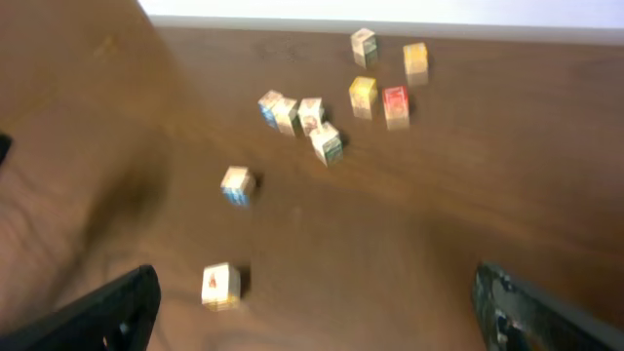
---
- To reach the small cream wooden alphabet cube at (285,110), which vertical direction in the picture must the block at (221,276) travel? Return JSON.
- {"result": "up"}
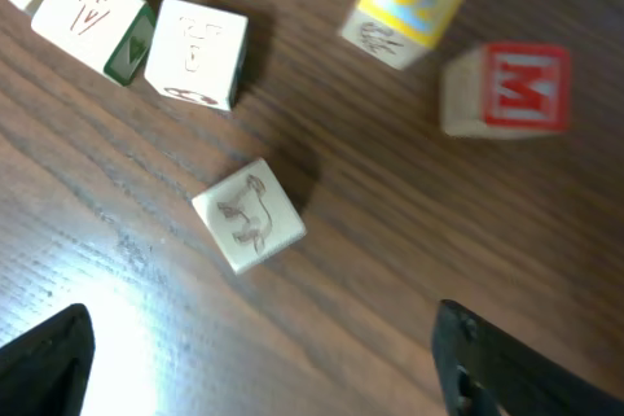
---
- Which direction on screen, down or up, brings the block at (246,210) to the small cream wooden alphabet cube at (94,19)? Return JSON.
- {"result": "up"}
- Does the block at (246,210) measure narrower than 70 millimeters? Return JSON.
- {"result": true}
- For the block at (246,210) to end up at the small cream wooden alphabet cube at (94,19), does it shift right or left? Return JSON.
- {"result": "left"}
